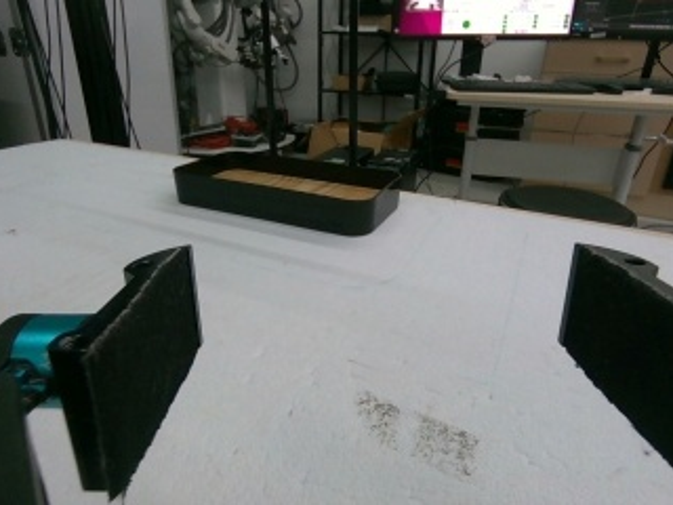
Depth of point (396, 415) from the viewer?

About 19 centimeters.

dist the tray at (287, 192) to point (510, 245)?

That's roughly 18 centimeters.

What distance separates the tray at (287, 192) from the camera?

Maybe 37 centimeters.

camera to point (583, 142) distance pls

Point (583, 142) sits about 236 centimeters away.

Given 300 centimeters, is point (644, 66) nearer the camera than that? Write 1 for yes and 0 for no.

1

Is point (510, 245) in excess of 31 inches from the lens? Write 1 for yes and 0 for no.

0

